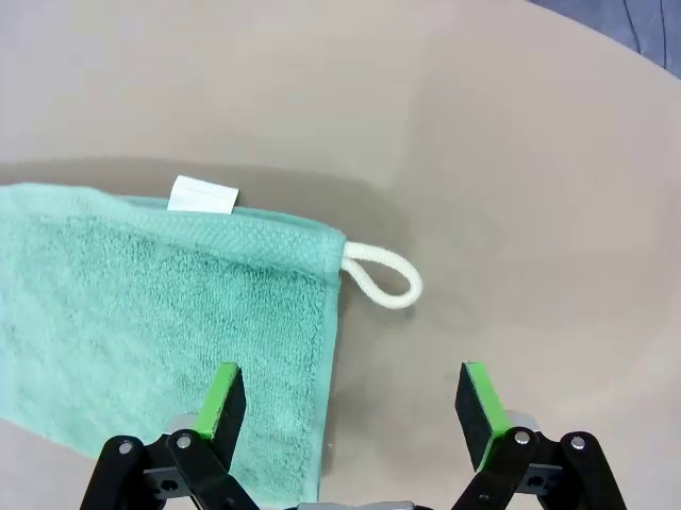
[INFO] depth reading for the white tag: 16 cm.
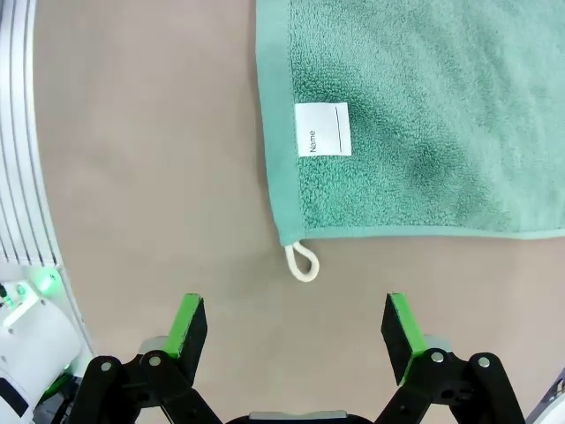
[INFO] depth reading for the white tag: 18 cm.
